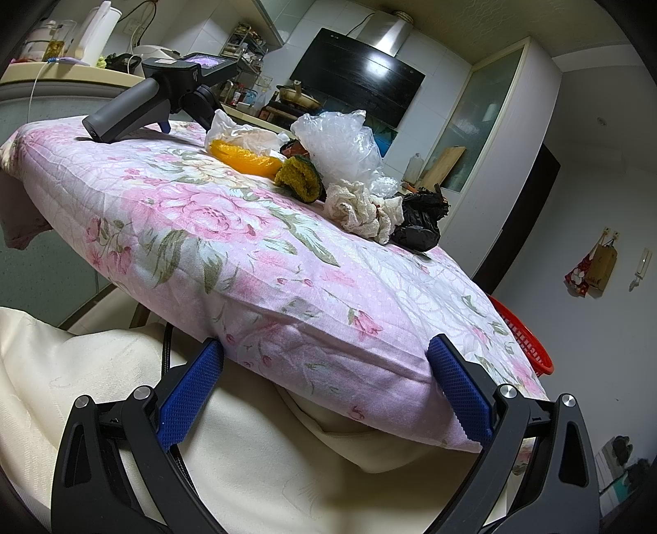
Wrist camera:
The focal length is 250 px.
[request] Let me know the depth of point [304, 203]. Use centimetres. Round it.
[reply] 24
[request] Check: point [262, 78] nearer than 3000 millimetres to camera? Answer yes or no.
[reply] Yes.
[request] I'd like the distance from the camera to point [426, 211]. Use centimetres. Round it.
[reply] 26
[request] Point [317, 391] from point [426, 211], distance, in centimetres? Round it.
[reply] 23
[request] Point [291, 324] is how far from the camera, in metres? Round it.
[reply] 0.09
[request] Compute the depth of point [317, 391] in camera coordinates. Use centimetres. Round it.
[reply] 9
